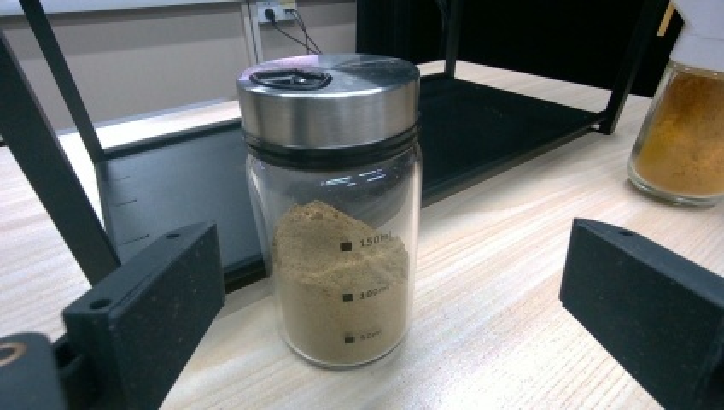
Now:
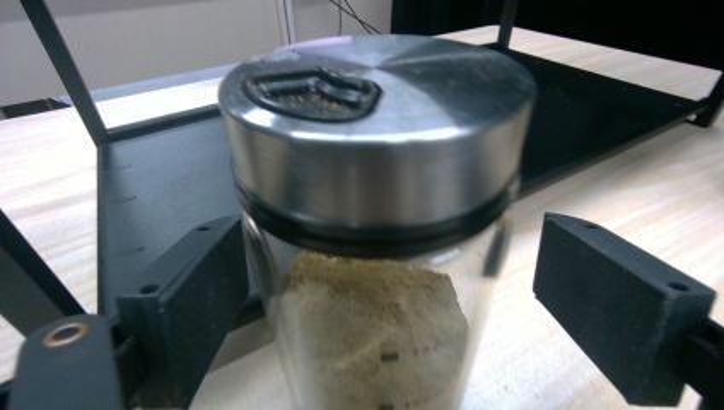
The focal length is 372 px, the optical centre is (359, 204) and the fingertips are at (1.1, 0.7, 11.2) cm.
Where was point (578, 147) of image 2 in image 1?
[506, 149]
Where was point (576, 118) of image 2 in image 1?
[507, 127]
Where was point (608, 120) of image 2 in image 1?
[532, 128]
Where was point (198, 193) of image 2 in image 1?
[191, 195]
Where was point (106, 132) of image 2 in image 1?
[103, 151]
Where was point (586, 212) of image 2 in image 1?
[512, 198]
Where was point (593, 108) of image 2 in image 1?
[520, 120]
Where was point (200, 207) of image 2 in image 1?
[194, 205]
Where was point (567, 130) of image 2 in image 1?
[500, 136]
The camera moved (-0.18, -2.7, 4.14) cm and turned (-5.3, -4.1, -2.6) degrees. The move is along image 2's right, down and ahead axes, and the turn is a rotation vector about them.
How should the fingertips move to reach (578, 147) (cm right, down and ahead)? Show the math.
In image 1: (506, 149)
Lens distortion: small
Without the rotation = (506, 149) rotated by (5.3, 4.1, 2.6) degrees = (544, 119)
Disparity in x = 544 − 578 = -34 px
Pixels from centre = 544 − 359 = 185 px
Depth = (focal length × move right − pixels from centre × move ahead) / disparity = (372 × (-0.18) − 185 × 4.14) / (-34) = (-66.96 − 765.9) / (-34) = -832.86 / (-34) = 24.5 cm
Right of the camera = (x − centre x) × depth / focal length = (578 − 359) × 24.5 / 372 = 14.4 cm
Down from the camera = (y − centre y) × depth / focal length = (147 − 204) × 24.5 / 372 = -3.8 cm
Offset = (right, down, depth) − fingertips = (14.4, -3.8, 24.5) − (1.1, 0.7, 11.2) = (13.3, -4.5, 13.3) cm
If I closed now, would that point be between the fingertips? no
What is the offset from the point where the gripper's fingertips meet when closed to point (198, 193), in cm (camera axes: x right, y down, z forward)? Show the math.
In image 1: (191, 195)
Lens distortion: small
Without the rotation = (191, 195) rotated by (5.3, 4.1, 2.6) degrees = (222, 154)
Disparity in y = 154 − 193 = -39 px
Pixels from centre = 154 − 204 = -50 px
Depth = (focal length × move down − pixels from centre × move ahead) / disparity = (372 × (-2.7) − (-50) × 4.14) / (-39) = (-1004.4 − (-207)) / (-39) = -797.4 / (-39) = 20.4 cm
Right of the camera = (x − centre x) × depth / focal length = (198 − 359) × 20.4 / 372 = -8.8 cm
Down from the camera = (y − centre y) × depth / focal length = (193 − 204) × 20.4 / 372 = -0.6 cm
Offset = (right, down, depth) − fingertips = (-8.8, -0.6, 20.4) − (1.1, 0.7, 11.2) = (-9.9, -1.3, 9.2) cm
If I closed now, would that point be between the fingertips? no
